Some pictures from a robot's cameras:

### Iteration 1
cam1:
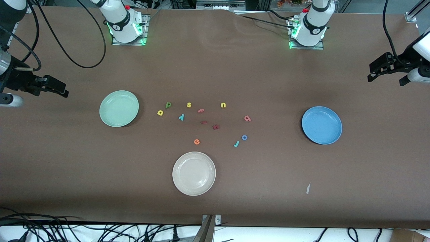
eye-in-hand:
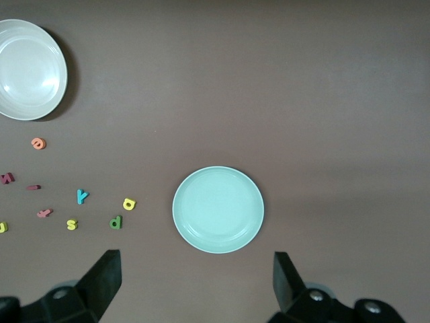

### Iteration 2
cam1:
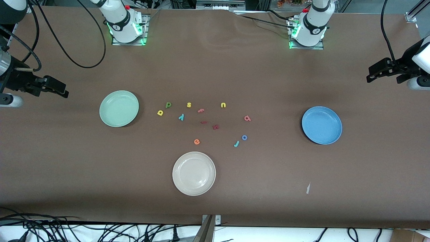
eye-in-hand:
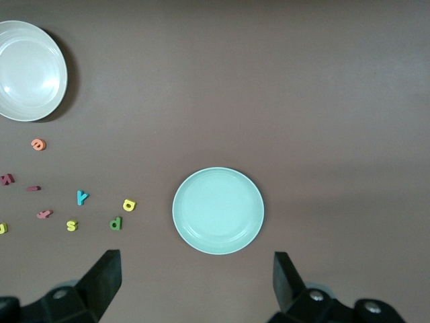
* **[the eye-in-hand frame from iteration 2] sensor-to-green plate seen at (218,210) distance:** 58.4 cm
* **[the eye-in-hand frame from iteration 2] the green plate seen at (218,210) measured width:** 20.0 cm
